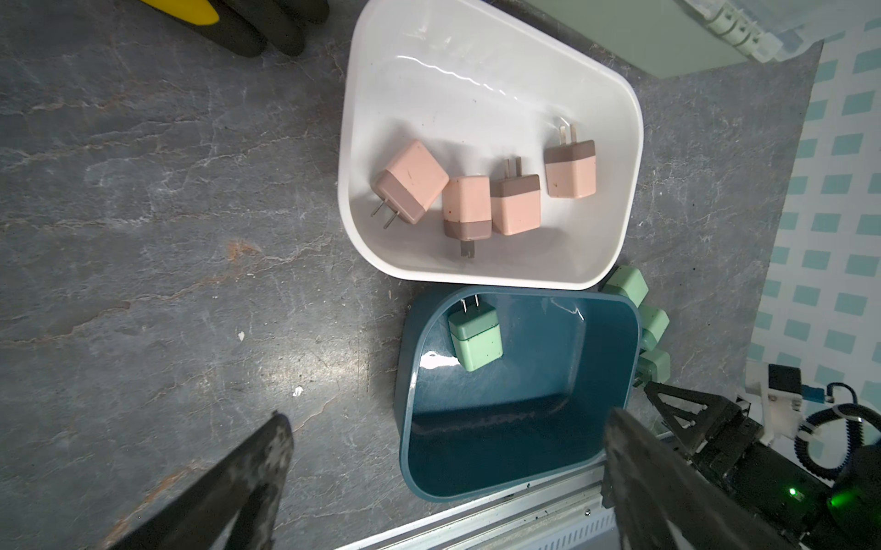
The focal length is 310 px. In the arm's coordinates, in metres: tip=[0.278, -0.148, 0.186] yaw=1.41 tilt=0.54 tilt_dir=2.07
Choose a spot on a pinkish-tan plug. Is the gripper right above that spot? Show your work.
Pinkish-tan plug: pixel (411, 182)
Where the gripper would land: (352, 305)
Gap right in the image ≈ 0.041 m
Gap up in the image ≈ 0.090 m
Image right, in the arm's axes = (cos(yaw), sin(yaw)) = (cos(1.41), sin(1.41)) = (0.160, 0.987)
Image up, in the arm's axes = (-sin(yaw), cos(yaw)) = (-0.987, 0.160)
Move = gap right × image right + gap up × image up = 0.041 × (0.160, 0.987) + 0.090 × (-0.987, 0.160) = (-0.082, 0.055) m
Goal = tip + move = (0.278, -0.148) + (-0.082, 0.055) = (0.196, -0.093) m
Distance to move = √((-0.082)² + 0.055²) = 0.099 m
Lined up (within 0.02 m)? 0.099 ≥ 0.02, so no
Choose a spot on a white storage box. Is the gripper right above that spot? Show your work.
White storage box: pixel (457, 79)
Where the gripper would land: (352, 305)
Gap right in the image ≈ 0.089 m
Gap up in the image ≈ 0.169 m
Image right, in the arm's axes = (cos(yaw), sin(yaw)) = (cos(1.41), sin(1.41)) = (0.160, 0.987)
Image up, in the arm's axes = (-sin(yaw), cos(yaw)) = (-0.987, 0.160)
Move = gap right × image right + gap up × image up = 0.089 × (0.160, 0.987) + 0.169 × (-0.987, 0.160) = (-0.153, 0.115) m
Goal = tip + move = (0.278, -0.148) + (-0.153, 0.115) = (0.125, -0.033) m
Distance to move = √((-0.153)² + 0.115²) = 0.191 m
Lined up (within 0.02 m)? 0.191 ≥ 0.02, so no
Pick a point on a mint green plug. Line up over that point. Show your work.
Mint green plug: pixel (475, 331)
Where the gripper would land: (352, 305)
Gap right in the image ≈ 0.100 m
Gap up in the image ≈ -0.027 m
Image right, in the arm's axes = (cos(yaw), sin(yaw)) = (cos(1.41), sin(1.41)) = (0.160, 0.987)
Image up, in the arm's axes = (-sin(yaw), cos(yaw)) = (-0.987, 0.160)
Move = gap right × image right + gap up × image up = 0.100 × (0.160, 0.987) + (-0.027) × (-0.987, 0.160) = (0.043, 0.094) m
Goal = tip + move = (0.278, -0.148) + (0.043, 0.094) = (0.321, -0.054) m
Distance to move = √(0.043² + 0.094²) = 0.103 m
Lined up already (within 0.02 m)? 0.103 ≥ 0.02, so no
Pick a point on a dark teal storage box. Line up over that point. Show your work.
Dark teal storage box: pixel (503, 425)
Where the gripper would land: (352, 305)
Gap right in the image ≈ 0.146 m
Gap up in the image ≈ -0.137 m
Image right, in the arm's axes = (cos(yaw), sin(yaw)) = (cos(1.41), sin(1.41)) = (0.160, 0.987)
Image up, in the arm's axes = (-sin(yaw), cos(yaw)) = (-0.987, 0.160)
Move = gap right × image right + gap up × image up = 0.146 × (0.160, 0.987) + (-0.137) × (-0.987, 0.160) = (0.159, 0.122) m
Goal = tip + move = (0.278, -0.148) + (0.159, 0.122) = (0.437, -0.026) m
Distance to move = √(0.159² + 0.122²) = 0.200 m
Lined up already (within 0.02 m)? 0.200 ≥ 0.02, so no
